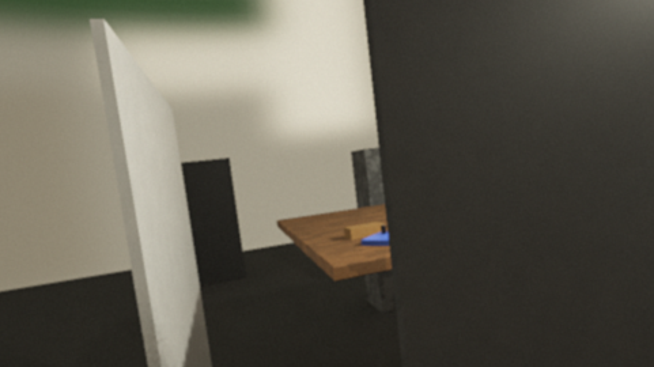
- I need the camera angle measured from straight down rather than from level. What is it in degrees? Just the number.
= 87
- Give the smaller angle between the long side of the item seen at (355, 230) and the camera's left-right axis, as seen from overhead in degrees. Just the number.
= 19
